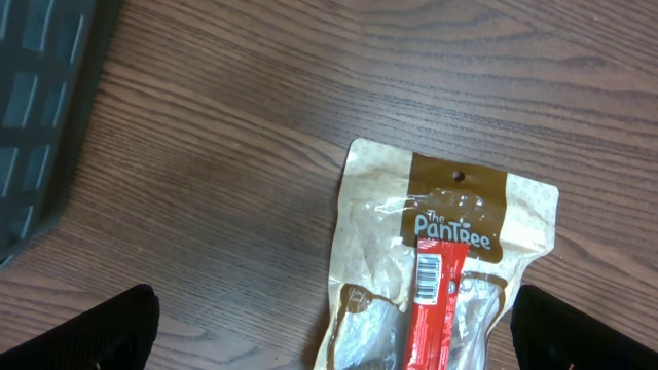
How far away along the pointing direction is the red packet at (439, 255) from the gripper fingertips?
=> Approximately 101 mm.
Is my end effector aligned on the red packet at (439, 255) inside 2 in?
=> Nope.
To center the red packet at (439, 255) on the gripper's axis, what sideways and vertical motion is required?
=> Right 71 mm / down 61 mm.
